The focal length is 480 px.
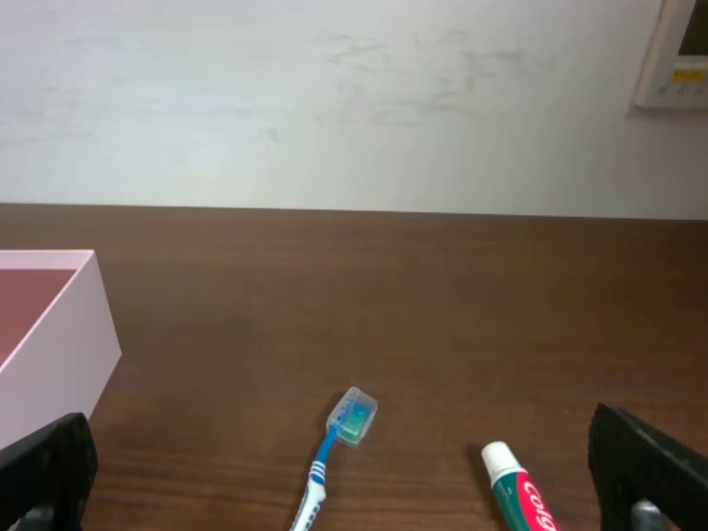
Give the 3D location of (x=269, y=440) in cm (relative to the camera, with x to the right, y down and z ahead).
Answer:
(-5.5, 11.2, 30.4)

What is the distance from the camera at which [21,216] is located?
581mm

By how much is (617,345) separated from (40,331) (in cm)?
41.9

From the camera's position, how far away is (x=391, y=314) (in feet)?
1.419

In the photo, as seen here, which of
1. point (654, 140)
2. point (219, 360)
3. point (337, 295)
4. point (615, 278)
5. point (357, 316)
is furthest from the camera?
point (654, 140)

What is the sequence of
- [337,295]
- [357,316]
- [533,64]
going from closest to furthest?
[357,316] → [337,295] → [533,64]

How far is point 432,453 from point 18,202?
0.630m

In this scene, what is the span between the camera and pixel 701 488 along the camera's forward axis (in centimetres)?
6.7

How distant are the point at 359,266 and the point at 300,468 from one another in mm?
253

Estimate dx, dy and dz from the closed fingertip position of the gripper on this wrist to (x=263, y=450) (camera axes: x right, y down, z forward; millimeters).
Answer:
(-51, 81, 202)

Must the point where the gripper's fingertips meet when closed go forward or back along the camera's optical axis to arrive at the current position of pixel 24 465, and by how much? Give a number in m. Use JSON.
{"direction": "back", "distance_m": 0.026}

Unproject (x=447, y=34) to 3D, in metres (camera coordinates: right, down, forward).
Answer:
(0.102, -0.254, 0.532)

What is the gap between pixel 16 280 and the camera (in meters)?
0.319

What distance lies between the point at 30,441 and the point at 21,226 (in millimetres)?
604

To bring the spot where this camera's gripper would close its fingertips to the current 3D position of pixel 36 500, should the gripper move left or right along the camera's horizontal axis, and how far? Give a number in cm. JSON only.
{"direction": "left", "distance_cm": 4.2}

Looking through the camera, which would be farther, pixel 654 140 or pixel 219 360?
pixel 654 140

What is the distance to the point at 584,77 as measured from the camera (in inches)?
21.88

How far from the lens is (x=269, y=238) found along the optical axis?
55.7 cm

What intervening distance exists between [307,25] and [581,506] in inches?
19.89

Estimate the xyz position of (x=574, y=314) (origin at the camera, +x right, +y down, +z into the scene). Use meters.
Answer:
(0.199, 0.045, 0.446)

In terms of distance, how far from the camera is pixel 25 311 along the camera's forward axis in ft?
1.093

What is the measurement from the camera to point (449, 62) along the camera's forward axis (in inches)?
21.51

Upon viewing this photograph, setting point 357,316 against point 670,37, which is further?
point 670,37

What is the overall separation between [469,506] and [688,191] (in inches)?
21.74

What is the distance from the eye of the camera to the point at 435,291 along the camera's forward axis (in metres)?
0.471

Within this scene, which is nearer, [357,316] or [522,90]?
[357,316]

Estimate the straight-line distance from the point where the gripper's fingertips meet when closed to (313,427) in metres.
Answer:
0.233
